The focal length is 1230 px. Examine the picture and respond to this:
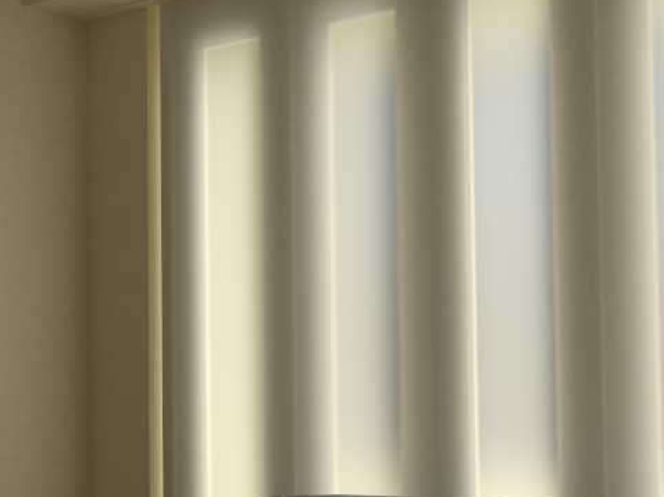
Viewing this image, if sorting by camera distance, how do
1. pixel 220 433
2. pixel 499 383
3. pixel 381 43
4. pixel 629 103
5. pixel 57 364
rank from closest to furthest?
pixel 629 103 → pixel 499 383 → pixel 381 43 → pixel 220 433 → pixel 57 364

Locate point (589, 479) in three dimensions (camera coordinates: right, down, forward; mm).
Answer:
(699, 629, 3371)

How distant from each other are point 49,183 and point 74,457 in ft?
3.44

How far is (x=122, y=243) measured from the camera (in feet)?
15.2

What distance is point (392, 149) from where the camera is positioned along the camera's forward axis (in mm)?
3831

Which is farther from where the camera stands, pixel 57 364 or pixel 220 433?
pixel 57 364

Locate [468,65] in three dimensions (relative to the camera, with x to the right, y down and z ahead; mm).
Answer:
(402, -538, 3669)

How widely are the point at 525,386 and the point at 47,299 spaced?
1958mm

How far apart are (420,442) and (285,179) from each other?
3.25 ft

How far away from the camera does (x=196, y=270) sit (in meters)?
4.35

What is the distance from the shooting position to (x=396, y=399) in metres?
3.78

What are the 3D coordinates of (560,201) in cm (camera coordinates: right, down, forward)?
(63, -13, 346)

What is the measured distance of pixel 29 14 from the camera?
4593 mm

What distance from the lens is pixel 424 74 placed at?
12.4ft

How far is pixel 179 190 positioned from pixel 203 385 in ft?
2.31

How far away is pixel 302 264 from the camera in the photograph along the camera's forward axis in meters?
4.04

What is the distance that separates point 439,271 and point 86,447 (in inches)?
69.3

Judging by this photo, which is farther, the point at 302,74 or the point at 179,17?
the point at 179,17

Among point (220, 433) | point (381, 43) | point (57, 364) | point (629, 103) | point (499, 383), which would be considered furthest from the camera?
point (57, 364)

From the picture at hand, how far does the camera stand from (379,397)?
3.82 metres

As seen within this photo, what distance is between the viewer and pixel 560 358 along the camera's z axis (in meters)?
3.44

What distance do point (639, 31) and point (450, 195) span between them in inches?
28.4
